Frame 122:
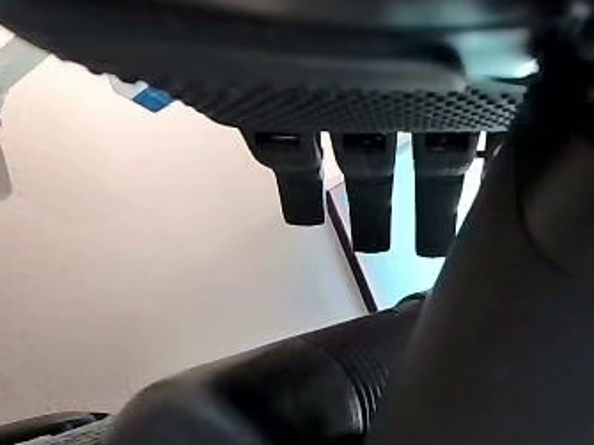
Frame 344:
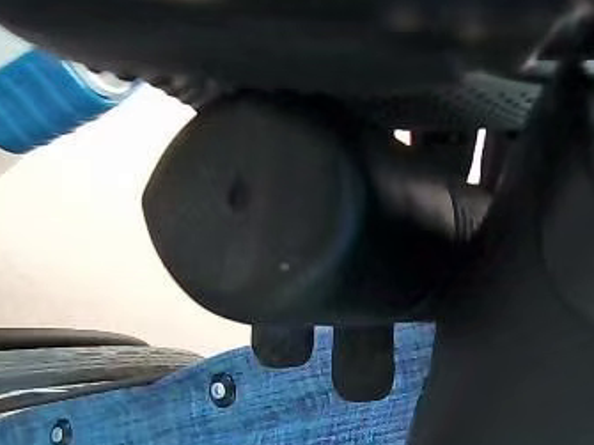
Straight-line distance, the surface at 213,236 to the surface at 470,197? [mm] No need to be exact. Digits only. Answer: 50
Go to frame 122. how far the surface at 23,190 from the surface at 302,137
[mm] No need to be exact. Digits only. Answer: 772
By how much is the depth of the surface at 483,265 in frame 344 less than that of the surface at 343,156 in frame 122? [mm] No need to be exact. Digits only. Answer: 83
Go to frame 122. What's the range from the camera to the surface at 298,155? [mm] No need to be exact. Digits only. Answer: 133
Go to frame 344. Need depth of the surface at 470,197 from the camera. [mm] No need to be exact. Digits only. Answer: 95
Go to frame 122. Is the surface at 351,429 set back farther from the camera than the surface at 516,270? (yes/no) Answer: yes
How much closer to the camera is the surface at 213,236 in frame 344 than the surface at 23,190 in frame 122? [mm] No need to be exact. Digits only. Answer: 739
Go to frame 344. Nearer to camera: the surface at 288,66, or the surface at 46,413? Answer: surface at 288,66
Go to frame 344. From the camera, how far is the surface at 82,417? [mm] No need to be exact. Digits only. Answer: 297
